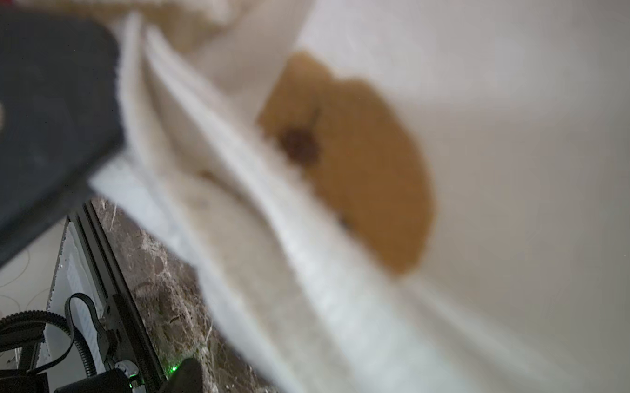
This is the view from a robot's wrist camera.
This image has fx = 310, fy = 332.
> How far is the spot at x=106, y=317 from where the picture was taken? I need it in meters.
0.310 m
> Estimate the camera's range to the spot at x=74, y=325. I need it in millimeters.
324 mm
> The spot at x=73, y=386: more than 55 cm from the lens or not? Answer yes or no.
No
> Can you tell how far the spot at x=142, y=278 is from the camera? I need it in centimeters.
28.9 cm
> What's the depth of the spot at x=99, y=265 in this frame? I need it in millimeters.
351 mm
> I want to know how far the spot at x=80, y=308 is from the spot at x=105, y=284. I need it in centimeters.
3.5 cm
